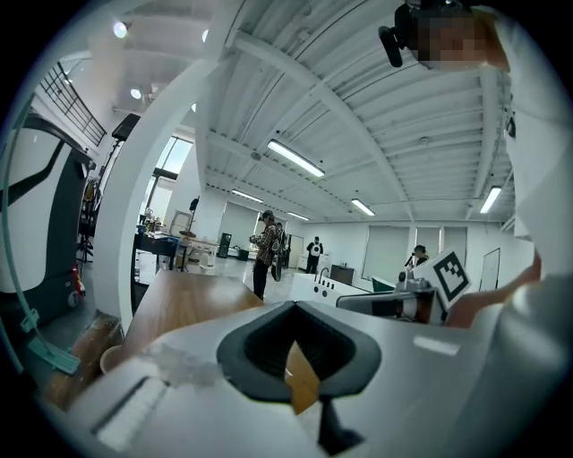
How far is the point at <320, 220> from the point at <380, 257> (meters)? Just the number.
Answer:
2.53
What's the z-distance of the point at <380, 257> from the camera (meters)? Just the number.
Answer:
3.98
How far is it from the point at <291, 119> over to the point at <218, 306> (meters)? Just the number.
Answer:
2.37
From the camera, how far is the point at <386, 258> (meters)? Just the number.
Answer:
3.84
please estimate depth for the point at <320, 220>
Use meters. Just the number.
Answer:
5.25
